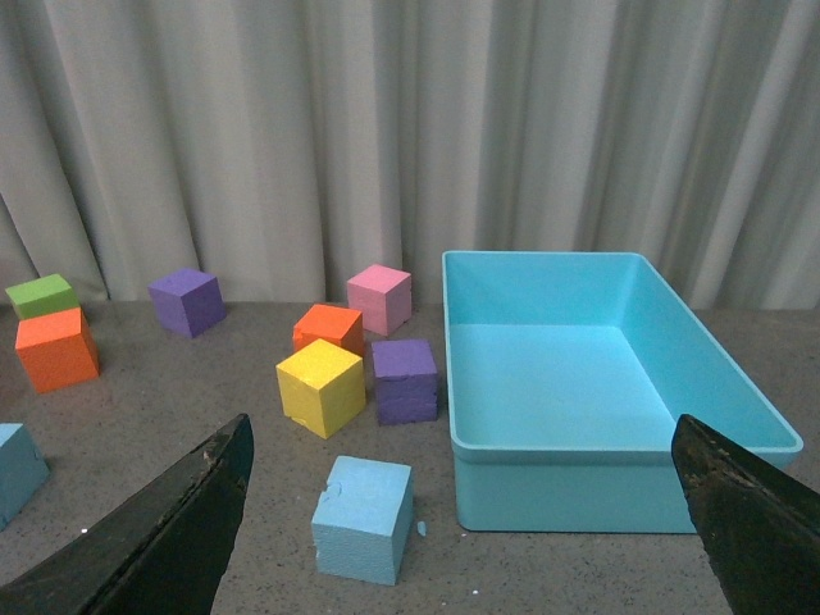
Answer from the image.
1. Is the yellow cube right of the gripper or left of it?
left
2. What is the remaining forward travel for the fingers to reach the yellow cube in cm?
approx. 30.3 cm
